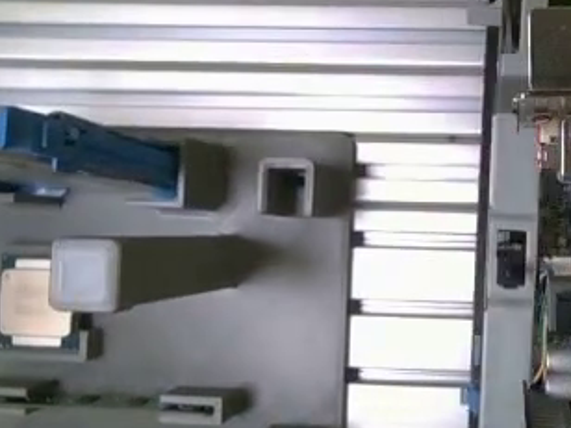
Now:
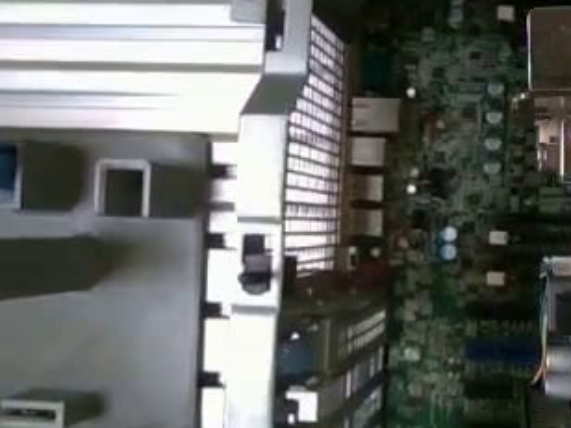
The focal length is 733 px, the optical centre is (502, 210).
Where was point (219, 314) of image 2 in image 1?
[361, 310]
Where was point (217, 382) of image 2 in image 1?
[359, 378]
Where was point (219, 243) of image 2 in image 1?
[361, 241]
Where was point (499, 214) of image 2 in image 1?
out of view
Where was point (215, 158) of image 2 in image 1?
[359, 157]
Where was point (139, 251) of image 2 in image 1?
[286, 249]
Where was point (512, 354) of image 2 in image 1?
out of view
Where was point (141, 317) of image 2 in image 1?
[290, 314]
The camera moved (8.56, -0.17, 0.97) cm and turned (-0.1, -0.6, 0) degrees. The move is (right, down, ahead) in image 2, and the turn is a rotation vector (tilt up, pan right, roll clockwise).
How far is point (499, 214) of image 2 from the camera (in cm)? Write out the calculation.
Same point in image 1: out of view, so can't triangulate
Depth ~ 38.1 cm
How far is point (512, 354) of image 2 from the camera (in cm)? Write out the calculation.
Same point in image 1: out of view, so can't triangulate
Depth ~ 38.0 cm
